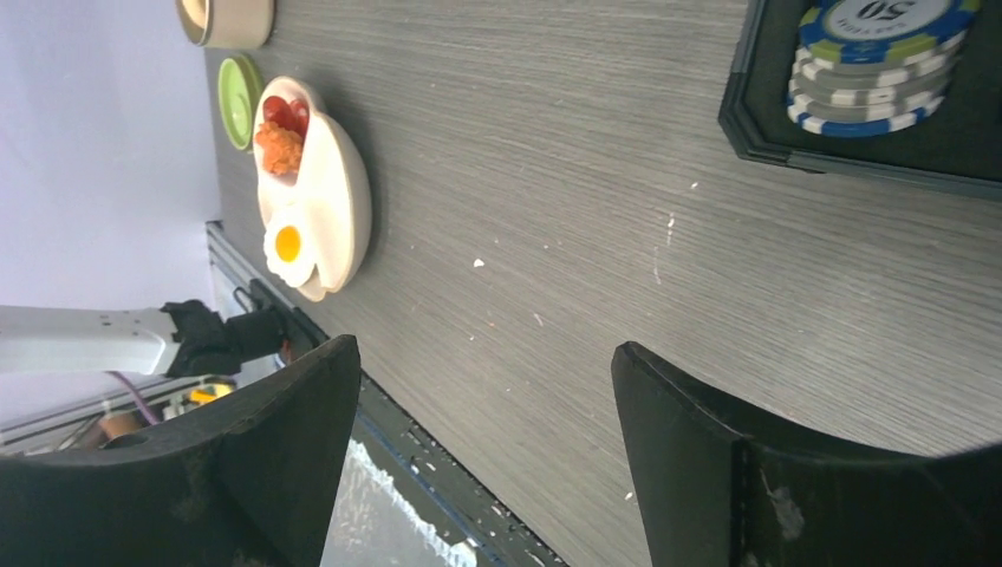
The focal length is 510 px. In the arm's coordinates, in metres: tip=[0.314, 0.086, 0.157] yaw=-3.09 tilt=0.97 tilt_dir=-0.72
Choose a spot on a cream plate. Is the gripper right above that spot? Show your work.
Cream plate: at (325, 194)
Going straight down, the gripper lands at: (707, 272)
Gap right in the picture ~ -0.350 m
Gap up in the picture ~ 0.019 m
Picture right, in the arm's axes = (cos(yaw), sin(yaw)) = (cos(-3.09), sin(-3.09)) = (-0.999, -0.052)
Picture up, in the arm's axes = (-sin(yaw), cos(yaw)) = (0.052, -0.999)
Move = gap right * picture right + gap up * picture up = -0.350 * (-0.999, -0.052) + 0.019 * (0.052, -0.999) = (0.351, -0.001) m
Target = tip + move = (0.314, 0.086) + (0.351, -0.001) = (0.665, 0.085) m
Distance to move = sqrt(0.351**2 + (-0.001)**2) = 0.351 m
Lined up (within 0.02 m)? 0.351 >= 0.02, so no
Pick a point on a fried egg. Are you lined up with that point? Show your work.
Fried egg: at (290, 254)
Going straight down, the gripper lands at: (707, 272)
Gap right in the picture ~ -0.429 m
Gap up in the picture ~ -0.048 m (measured parallel to the ground, though from here the point appears above the landing spot)
Picture right, in the arm's axes = (cos(yaw), sin(yaw)) = (cos(-3.09), sin(-3.09)) = (-0.999, -0.052)
Picture up, in the arm's axes = (-sin(yaw), cos(yaw)) = (0.052, -0.999)
Move = gap right * picture right + gap up * picture up = -0.429 * (-0.999, -0.052) + (-0.048) * (0.052, -0.999) = (0.426, 0.070) m
Target = tip + move = (0.314, 0.086) + (0.426, 0.070) = (0.740, 0.156) m
Distance to move = sqrt(0.426**2 + 0.070**2) = 0.432 m
Lined up (within 0.02 m)? 0.432 >= 0.02, so no
